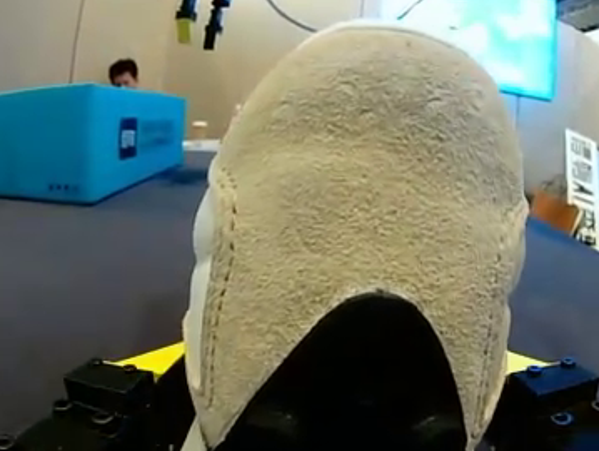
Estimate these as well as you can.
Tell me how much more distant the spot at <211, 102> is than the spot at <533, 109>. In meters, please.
Around 0.60 metres.

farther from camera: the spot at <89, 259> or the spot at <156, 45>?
The spot at <156, 45>.

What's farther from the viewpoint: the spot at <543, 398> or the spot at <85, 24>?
The spot at <85, 24>.

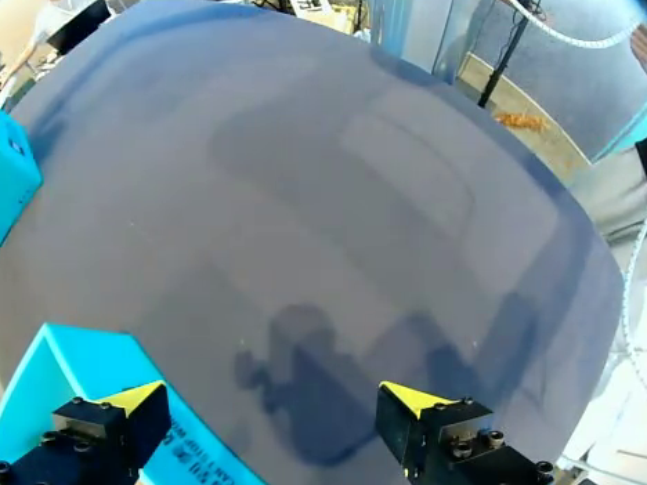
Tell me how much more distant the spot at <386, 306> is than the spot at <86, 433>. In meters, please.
Around 0.27 metres.

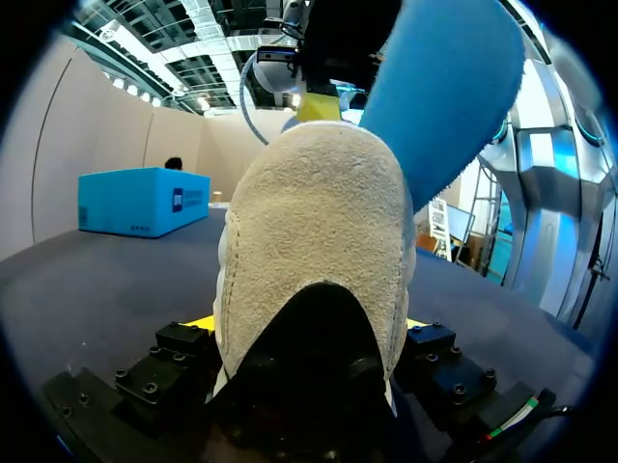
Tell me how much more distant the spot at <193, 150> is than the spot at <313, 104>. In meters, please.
Around 2.16 metres.

